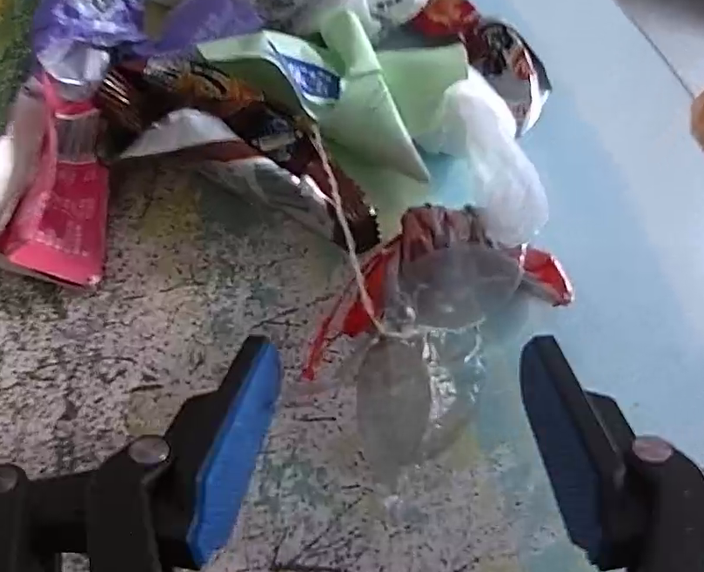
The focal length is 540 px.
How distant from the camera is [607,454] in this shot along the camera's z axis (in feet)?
0.259

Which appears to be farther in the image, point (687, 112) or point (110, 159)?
point (687, 112)

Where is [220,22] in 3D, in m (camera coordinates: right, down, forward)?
(-0.050, -0.093, 0.172)

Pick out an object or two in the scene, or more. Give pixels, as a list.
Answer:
- crumpled clear plastic wrapper (409,386)

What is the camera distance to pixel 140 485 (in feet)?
0.243

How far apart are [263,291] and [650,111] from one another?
0.706 feet

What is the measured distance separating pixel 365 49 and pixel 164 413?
135mm

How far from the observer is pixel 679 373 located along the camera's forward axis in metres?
0.174

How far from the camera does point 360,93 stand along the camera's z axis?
16.6cm

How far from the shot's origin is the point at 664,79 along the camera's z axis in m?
0.251

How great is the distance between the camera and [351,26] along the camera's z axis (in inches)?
6.70

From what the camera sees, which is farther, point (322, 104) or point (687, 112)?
point (687, 112)

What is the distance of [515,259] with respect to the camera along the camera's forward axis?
15.2 cm

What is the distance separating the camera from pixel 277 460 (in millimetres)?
148

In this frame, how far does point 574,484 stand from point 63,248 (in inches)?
5.99

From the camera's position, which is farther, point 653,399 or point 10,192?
point 653,399

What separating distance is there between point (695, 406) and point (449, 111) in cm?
14.4

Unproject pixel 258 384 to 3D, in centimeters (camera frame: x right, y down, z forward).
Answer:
(-1.9, 2.0, 10.7)
